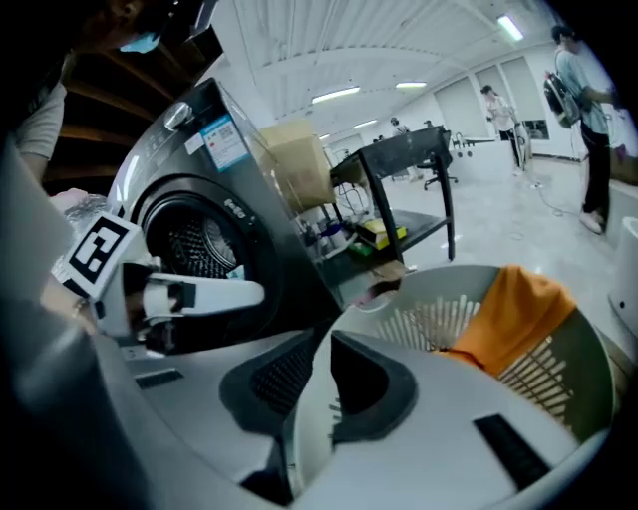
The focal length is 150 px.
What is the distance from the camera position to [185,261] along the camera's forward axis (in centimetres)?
54.4

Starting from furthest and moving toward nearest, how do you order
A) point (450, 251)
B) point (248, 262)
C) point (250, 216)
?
point (450, 251)
point (248, 262)
point (250, 216)

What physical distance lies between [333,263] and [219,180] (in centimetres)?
82.4

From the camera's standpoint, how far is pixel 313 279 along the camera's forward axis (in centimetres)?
36.9

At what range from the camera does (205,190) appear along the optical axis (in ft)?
0.822

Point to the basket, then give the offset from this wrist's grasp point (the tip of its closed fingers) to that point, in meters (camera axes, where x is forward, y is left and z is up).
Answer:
(420,298), offset (0.122, -0.177, -0.019)

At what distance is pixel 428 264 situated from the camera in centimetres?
95.9

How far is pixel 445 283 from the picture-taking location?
199 mm

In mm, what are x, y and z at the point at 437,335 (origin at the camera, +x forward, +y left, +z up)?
(248, -242, -165)

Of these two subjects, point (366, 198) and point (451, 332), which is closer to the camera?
point (451, 332)

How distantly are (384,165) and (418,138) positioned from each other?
0.236 m

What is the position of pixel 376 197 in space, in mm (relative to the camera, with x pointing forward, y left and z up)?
(611, -239, 258)

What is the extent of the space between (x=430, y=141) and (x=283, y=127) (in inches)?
32.15

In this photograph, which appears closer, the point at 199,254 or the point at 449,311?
the point at 449,311

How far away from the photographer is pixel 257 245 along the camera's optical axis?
0.316m

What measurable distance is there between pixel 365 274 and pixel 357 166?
1.983ft

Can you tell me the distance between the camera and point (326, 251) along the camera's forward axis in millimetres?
1126

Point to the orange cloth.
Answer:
(518, 315)

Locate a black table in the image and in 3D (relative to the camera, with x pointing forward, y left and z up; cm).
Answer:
[399,158], at (52.1, -32.3, 40.9)

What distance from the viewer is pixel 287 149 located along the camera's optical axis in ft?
2.387
